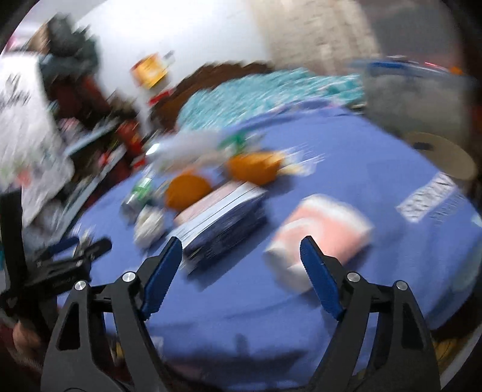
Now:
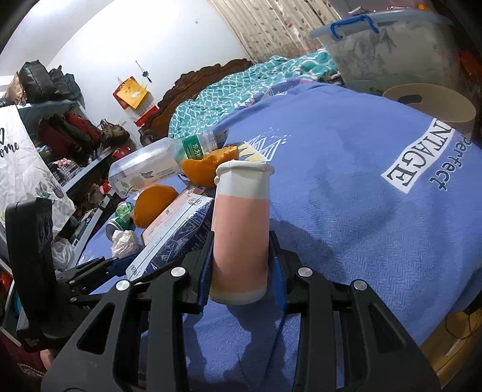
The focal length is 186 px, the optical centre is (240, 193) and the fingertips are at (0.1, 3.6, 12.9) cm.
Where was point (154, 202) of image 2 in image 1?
[190, 187]
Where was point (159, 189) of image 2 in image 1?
[196, 176]
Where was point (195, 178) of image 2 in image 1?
[242, 175]
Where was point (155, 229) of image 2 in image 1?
[196, 214]
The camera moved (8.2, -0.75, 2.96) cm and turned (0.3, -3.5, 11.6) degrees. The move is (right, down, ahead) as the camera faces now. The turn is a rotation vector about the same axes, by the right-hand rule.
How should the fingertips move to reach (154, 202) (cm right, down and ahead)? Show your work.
In image 1: (190, 187)
Lens distortion: too large to triangulate
Depth by eye ≈ 29.4 cm
Right of the camera ≈ -14.8 cm
Down from the camera ≈ 1.4 cm
From the fingertips = (right, down, depth) - fingertips = (-14.8, 1.4, 29.4) - (0.1, 3.6, 12.9) = (-14.9, -2.2, 16.5) cm
If I closed now, would that point be between the fingertips? no
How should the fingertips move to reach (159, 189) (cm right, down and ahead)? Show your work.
In image 1: (196, 176)
Lens distortion: too large to triangulate
Depth by eye ≈ 30.5 cm
Right of the camera ≈ -14.3 cm
Down from the camera ≈ -0.7 cm
From the fingertips = (right, down, depth) - fingertips = (-14.3, -0.7, 30.5) - (0.1, 3.6, 12.9) = (-14.4, -4.3, 17.6) cm
If I closed now, would that point be between the fingertips? no
